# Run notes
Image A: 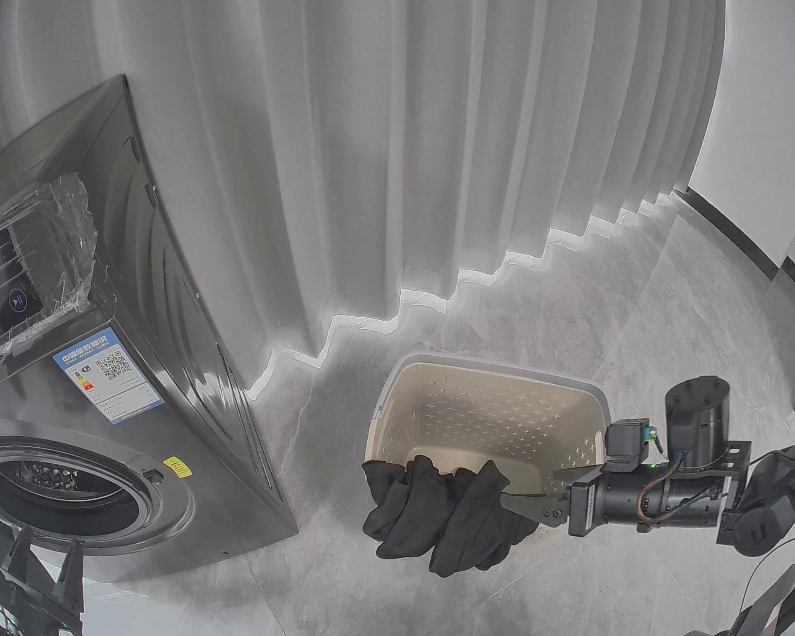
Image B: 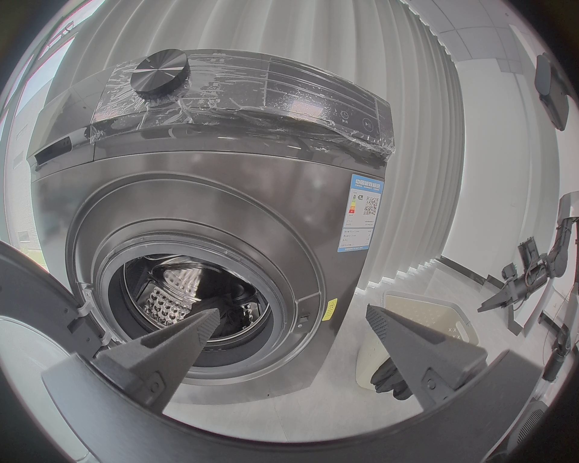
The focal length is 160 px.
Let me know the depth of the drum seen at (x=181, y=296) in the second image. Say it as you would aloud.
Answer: forty-seven centimetres
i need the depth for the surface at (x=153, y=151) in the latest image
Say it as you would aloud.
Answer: eleven centimetres
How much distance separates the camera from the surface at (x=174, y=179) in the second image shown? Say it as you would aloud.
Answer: thirteen centimetres
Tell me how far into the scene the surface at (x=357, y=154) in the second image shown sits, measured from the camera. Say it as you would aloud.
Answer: seventeen centimetres
